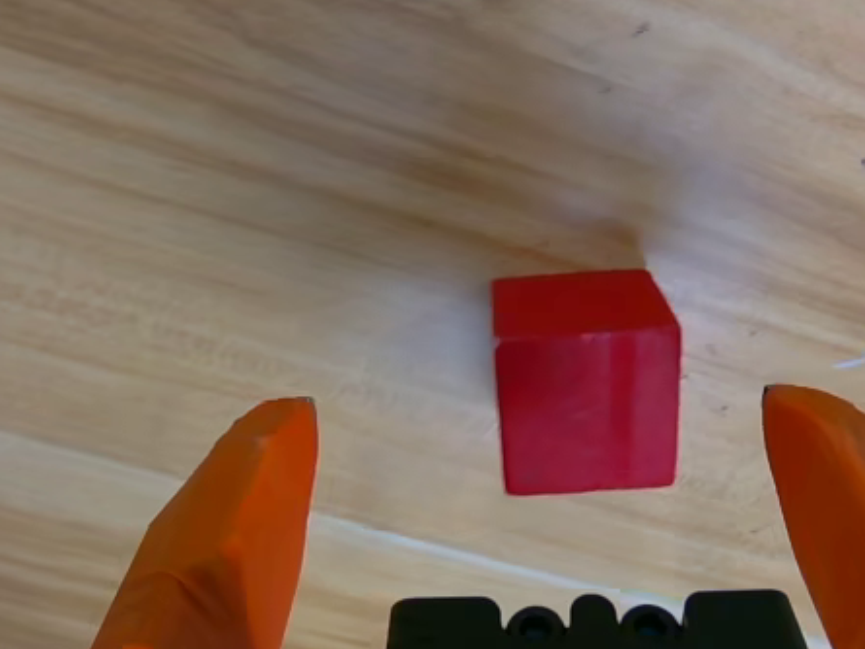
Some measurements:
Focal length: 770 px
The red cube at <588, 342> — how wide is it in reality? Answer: Approx. 4 centimeters
